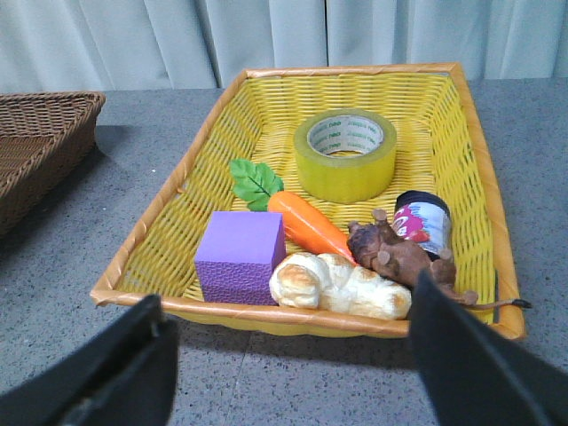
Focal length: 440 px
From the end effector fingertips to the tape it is 34.2 cm.
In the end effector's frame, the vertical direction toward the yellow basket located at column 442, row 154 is down.
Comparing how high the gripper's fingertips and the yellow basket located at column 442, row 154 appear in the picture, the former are lower.
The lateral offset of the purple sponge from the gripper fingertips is 3.4 cm to the left.
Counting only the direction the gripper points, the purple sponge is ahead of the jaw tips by 20.0 cm.
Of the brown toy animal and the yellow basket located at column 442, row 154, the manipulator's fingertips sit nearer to the brown toy animal.
